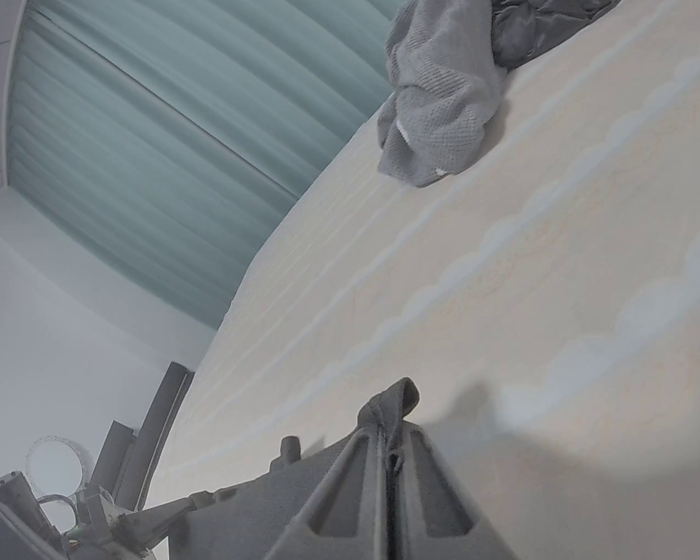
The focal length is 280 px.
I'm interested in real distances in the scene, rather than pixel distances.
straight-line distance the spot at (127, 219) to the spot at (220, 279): 842 mm
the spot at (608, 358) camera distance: 63 mm
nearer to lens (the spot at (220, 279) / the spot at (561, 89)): The spot at (561, 89)
